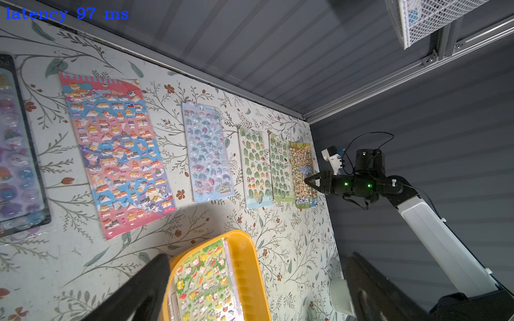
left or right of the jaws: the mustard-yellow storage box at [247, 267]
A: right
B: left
B
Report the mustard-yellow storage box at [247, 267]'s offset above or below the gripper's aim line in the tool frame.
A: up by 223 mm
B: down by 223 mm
B
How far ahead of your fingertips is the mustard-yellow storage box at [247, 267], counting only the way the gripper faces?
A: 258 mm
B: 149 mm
B
